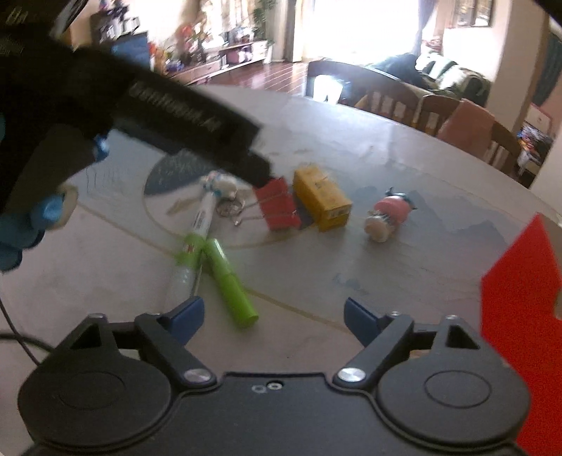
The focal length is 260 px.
What distance separates the marker near (202, 225) from the camera?
Approximately 23.2 centimeters.

In three-dimensional space, how far apart are the green cylinder near (230, 282) and the clip near (279, 207)?
Approximately 7.5 centimeters.

Identify the one closer to the camera: the green cylinder near (230, 282) or the yellow box near (321, 198).
The green cylinder.

